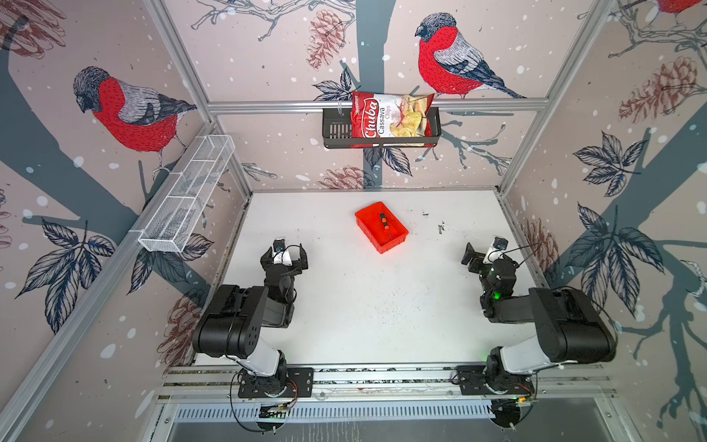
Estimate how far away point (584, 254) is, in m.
0.82
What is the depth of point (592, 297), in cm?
79.3
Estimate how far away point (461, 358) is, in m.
0.79
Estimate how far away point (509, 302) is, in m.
0.65
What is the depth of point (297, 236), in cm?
108.1
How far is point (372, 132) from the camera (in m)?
0.90
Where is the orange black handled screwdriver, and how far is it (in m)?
(383, 218), 1.098 m
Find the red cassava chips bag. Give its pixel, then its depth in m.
(374, 115), 0.891 m
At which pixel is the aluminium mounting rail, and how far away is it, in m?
(576, 381), 0.756 m
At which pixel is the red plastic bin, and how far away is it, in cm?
(369, 220), 108.8 cm
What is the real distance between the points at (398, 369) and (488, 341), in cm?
29.1
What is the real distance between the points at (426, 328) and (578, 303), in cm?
45.7
